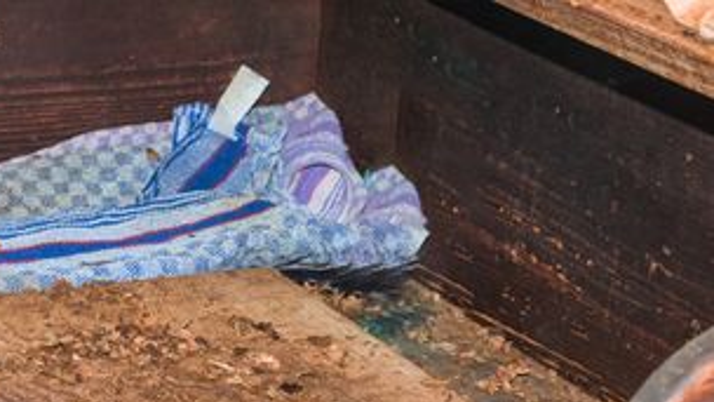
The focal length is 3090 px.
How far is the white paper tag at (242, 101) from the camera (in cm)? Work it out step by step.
Edge pixels: (257, 71), (217, 133)
Physical span ≈ 6.2 cm
Apparent span = √((257 - 217)² + (133 - 71)²) = 74 px
Distance = focal length × physical span / apparent span = 3090 × 6.2 / 74 = 258.9 cm
